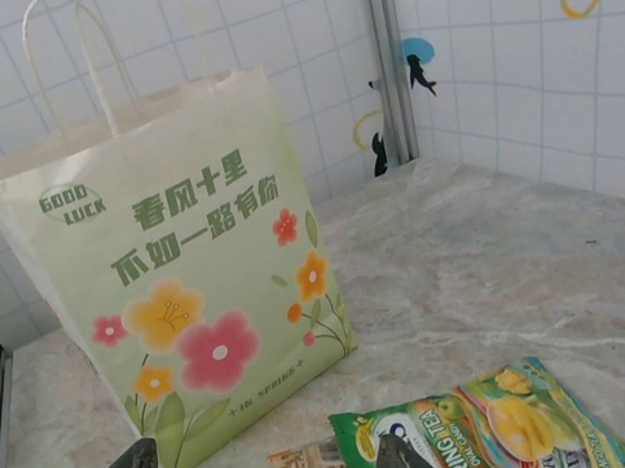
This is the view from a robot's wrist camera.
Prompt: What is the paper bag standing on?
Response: The paper bag is standing on a marbled surface.

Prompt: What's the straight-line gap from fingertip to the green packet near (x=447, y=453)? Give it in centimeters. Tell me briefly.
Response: Around 26.6 cm to the green packet near (x=447, y=453).

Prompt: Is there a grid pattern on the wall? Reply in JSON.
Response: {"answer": "yes"}

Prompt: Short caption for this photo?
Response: Floral paper bag and colourful packets

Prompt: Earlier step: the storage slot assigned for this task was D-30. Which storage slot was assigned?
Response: The assigned storage slot was D-30.

